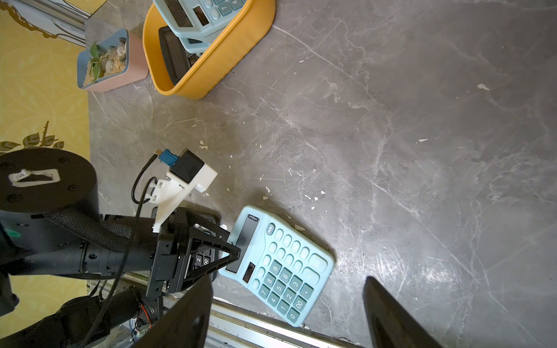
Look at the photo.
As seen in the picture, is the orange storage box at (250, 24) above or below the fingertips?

above

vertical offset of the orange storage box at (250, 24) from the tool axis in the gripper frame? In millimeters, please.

142 up

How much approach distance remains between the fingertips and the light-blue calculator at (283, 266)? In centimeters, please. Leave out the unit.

13.7

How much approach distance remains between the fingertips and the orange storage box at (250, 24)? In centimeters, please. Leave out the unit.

27.3

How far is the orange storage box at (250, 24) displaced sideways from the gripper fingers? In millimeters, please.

46 to the left

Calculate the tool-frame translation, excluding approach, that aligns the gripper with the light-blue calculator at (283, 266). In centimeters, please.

0.2 to the right, 15.0 down

